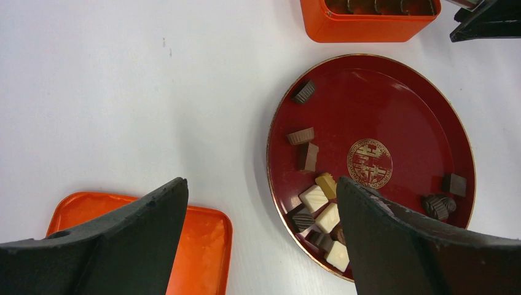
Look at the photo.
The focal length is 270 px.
> The camera defines the axes x right, y down, z forward. What's the position of the round tan emblem relative to it in cm?
(14.4, 1.8, 36.2)
